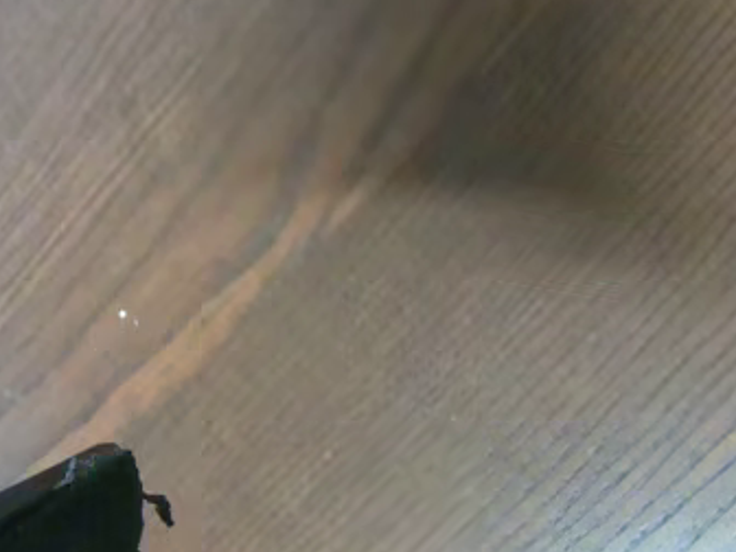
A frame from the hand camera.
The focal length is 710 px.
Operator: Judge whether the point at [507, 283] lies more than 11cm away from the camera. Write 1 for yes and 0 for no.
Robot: 1
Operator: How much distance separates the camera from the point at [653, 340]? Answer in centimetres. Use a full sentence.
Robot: In this image, the depth of the point at [653, 340] is roughly 20.6cm.
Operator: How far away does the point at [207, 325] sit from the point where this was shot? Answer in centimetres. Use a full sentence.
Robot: The depth of the point at [207, 325] is 27.3cm.
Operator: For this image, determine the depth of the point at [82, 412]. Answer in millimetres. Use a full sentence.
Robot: The camera is separated from the point at [82, 412] by 295mm.
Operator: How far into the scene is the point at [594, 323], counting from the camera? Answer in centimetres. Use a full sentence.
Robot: The z-distance from the camera to the point at [594, 323] is 21.4cm.
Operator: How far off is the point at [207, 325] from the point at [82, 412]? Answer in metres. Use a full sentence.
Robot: Measured in 3D, the distance from the point at [82, 412] to the point at [207, 325] is 0.066m.
